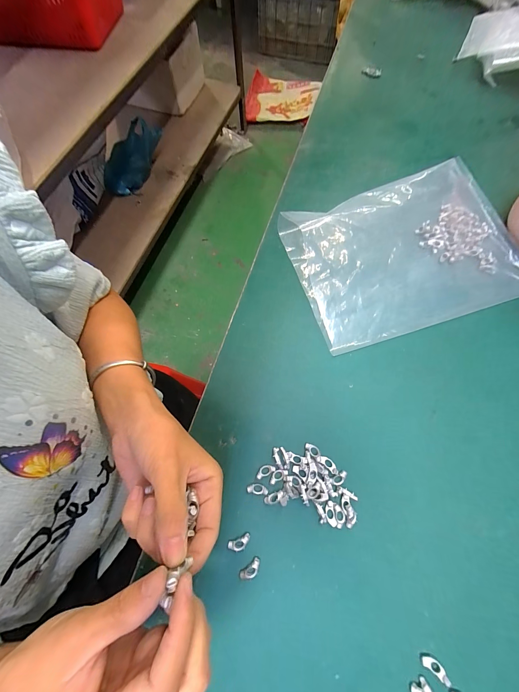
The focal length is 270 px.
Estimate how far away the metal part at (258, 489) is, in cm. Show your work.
Edges: (246, 488), (268, 490)
True span ≈ 2.1 cm
Apparent span = √((268 − 246)² + (490 − 488)²) = 22 px
Distance = focal length × true span / apparent span = 270 × 2.1 / 22 = 25.8 cm
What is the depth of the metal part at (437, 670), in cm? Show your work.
Edges: (420, 655), (451, 682)
True span ≈ 3.4 cm
Apparent span = √((451 − 420)² + (682 − 655)²) = 41 px
Distance = focal length × true span / apparent span = 270 × 3.4 / 41 = 22.4 cm
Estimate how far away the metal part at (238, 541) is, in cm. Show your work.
Edges: (227, 547), (250, 537)
True span ≈ 2.3 cm
Apparent span = √((250 − 227)² + (547 − 537)²) = 25 px
Distance = focal length × true span / apparent span = 270 × 2.3 / 25 = 24.8 cm
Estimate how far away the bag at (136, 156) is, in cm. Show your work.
Edges: (148, 124), (115, 195)
True span ≈ 31.8 cm
Apparent span = √((148 − 115)² + (195 − 124)²) = 78 px
Distance = focal length × true span / apparent span = 270 × 31.8 / 78 = 110.1 cm
